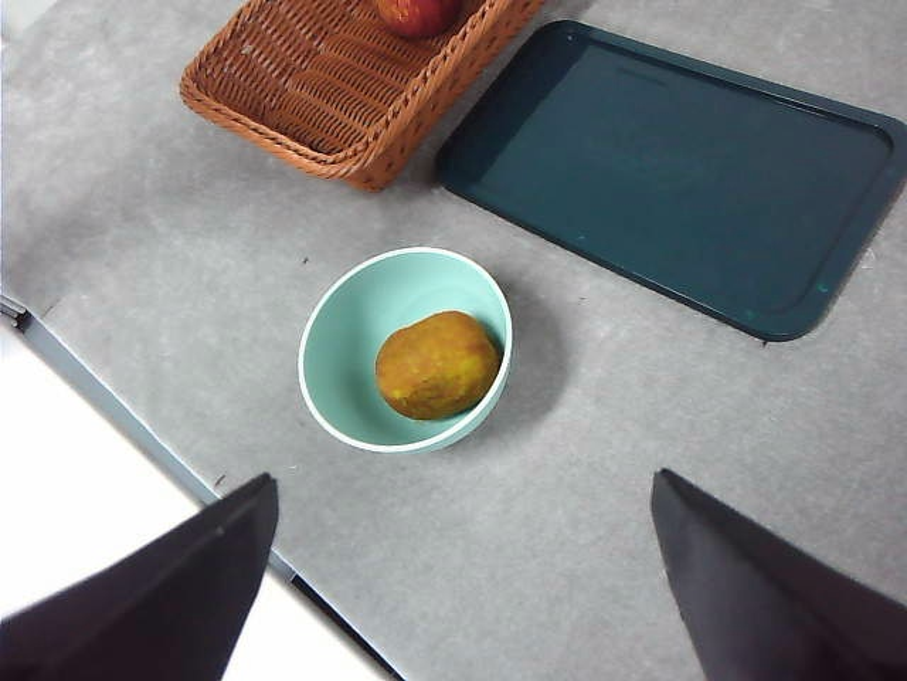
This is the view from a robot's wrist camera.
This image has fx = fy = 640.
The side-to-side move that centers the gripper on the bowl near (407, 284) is 3.5cm left.
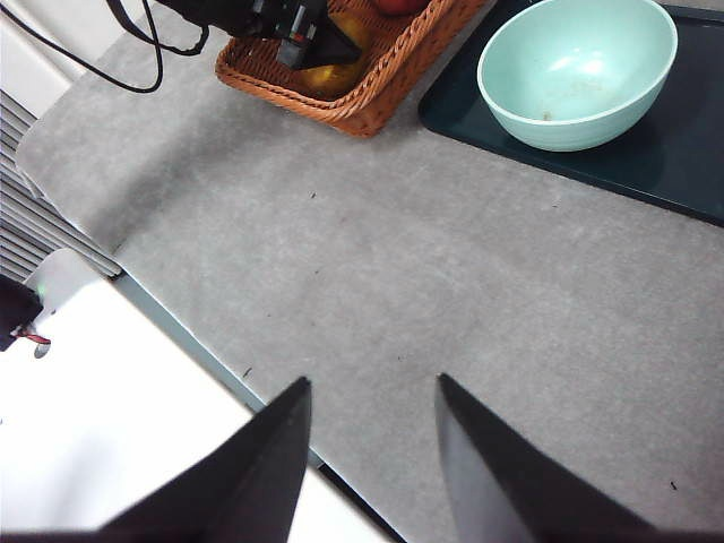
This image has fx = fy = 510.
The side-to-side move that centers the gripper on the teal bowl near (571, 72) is 15.0cm right.
